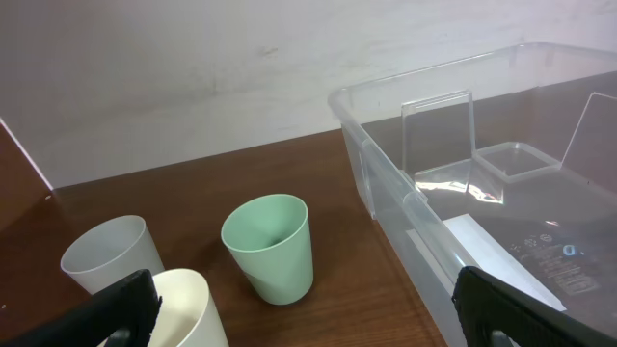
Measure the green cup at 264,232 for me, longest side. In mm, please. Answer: I'd put the green cup at 264,232 at 101 millimeters.
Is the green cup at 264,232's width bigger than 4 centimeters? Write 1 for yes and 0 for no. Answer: 1
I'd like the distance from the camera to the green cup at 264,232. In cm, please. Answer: About 31.9 centimeters from the camera.
